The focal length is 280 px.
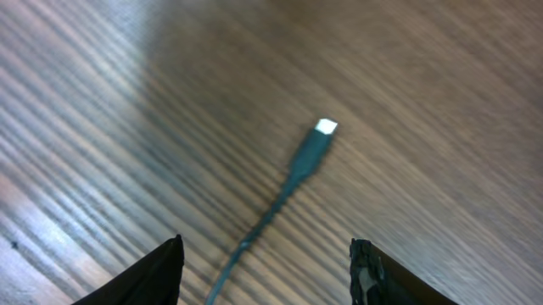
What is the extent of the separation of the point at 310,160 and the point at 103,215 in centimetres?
10.7

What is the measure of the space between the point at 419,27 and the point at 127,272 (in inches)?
6.55

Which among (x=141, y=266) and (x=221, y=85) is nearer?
(x=141, y=266)

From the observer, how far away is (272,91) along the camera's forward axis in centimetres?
14.1

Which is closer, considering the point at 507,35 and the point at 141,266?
the point at 141,266

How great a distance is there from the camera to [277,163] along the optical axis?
13.9 cm

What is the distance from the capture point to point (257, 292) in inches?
5.33

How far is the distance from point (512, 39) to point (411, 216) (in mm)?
107

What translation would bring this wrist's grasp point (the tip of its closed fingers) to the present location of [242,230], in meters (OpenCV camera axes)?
(-0.013, 0.004, 0.042)

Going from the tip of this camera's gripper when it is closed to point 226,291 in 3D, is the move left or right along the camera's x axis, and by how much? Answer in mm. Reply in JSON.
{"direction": "left", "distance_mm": 21}

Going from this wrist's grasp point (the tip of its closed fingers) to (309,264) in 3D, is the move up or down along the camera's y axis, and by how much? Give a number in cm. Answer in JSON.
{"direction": "down", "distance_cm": 2.1}

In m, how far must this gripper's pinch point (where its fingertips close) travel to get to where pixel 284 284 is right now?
0.052

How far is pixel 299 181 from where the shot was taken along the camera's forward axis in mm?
138

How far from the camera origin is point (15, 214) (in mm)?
137

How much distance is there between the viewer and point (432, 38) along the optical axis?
0.467 feet

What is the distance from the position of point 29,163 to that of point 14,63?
5.3 cm

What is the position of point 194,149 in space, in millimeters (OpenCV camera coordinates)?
(-37, -1, 139)

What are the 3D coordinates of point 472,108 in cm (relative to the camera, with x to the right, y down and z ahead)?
(10.5, -2.3, 14.0)

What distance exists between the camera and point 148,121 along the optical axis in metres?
0.139

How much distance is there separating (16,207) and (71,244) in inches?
1.32

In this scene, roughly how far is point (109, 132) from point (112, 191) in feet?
0.099

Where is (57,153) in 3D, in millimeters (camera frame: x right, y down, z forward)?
(-107, 1, 138)

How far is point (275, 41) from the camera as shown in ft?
0.466

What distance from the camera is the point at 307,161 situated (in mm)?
138
